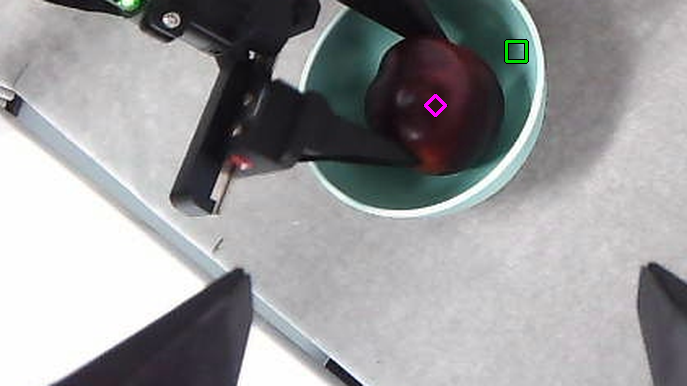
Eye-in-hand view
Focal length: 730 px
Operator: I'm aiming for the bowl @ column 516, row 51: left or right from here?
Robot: right
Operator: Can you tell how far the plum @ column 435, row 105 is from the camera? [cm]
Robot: 31.8 cm
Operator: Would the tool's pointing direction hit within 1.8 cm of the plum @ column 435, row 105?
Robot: no
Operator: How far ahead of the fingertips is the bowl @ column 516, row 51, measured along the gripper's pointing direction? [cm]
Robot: 22.8 cm
